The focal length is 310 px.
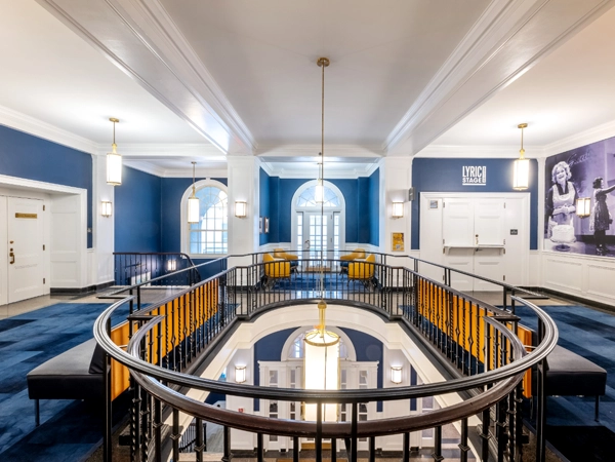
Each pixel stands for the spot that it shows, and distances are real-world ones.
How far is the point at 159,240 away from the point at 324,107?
855 cm

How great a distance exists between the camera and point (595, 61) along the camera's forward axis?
3547 mm

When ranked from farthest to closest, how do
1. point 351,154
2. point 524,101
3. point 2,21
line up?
1. point 351,154
2. point 524,101
3. point 2,21

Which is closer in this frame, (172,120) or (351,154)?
(172,120)

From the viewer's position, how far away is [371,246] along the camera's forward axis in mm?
9578

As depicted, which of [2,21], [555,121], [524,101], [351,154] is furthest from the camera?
[351,154]

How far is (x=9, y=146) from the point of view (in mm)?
5453

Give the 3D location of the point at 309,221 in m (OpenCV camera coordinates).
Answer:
(0.05, -0.34, 10.62)

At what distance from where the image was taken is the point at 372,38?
314cm

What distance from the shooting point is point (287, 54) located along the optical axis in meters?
3.46

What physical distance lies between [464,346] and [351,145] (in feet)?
16.4

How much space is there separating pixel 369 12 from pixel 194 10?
158 centimetres

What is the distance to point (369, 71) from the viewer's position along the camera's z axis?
3.79 metres

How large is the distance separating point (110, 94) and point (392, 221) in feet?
19.5

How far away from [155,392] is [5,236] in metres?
7.13

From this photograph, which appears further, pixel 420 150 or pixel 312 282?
pixel 312 282

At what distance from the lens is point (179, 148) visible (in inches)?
292

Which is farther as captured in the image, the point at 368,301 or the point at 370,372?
the point at 370,372

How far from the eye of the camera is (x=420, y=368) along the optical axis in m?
4.29

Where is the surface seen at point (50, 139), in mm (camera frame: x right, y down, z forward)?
(-5199, -1858, 6176)

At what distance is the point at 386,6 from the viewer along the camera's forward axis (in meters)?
2.68

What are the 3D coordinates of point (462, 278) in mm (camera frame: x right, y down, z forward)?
(3838, 1178, 7539)

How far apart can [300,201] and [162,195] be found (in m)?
5.02
